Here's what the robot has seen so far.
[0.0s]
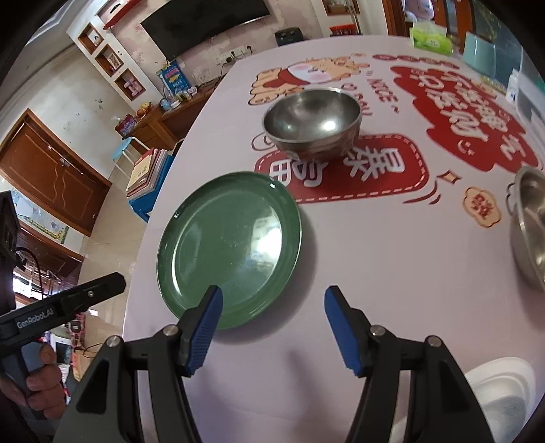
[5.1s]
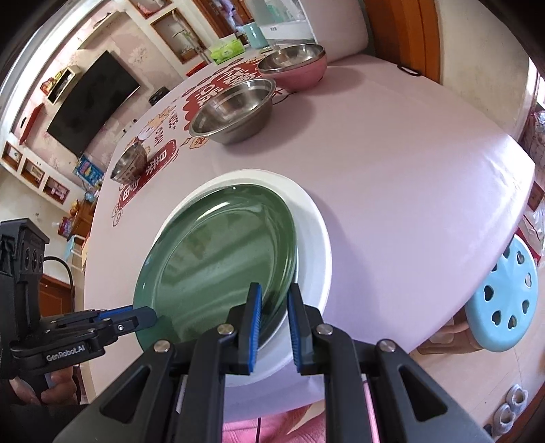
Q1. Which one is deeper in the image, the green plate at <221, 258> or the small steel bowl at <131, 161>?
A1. Looks like the small steel bowl.

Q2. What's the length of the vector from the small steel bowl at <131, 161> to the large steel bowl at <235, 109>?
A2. They're about 25.3 cm apart.

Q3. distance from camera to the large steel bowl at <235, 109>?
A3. Around 29.9 cm.

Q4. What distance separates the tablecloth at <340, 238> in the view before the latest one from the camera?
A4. It's about 18.4 cm away.

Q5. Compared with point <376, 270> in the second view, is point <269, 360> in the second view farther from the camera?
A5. no

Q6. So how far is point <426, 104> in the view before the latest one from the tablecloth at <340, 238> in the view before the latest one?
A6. Somewhere around 27.8 cm.

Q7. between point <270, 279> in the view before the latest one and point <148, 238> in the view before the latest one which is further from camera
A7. Point <148, 238> in the view before the latest one is further.

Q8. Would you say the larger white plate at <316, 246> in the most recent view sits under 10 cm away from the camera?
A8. no

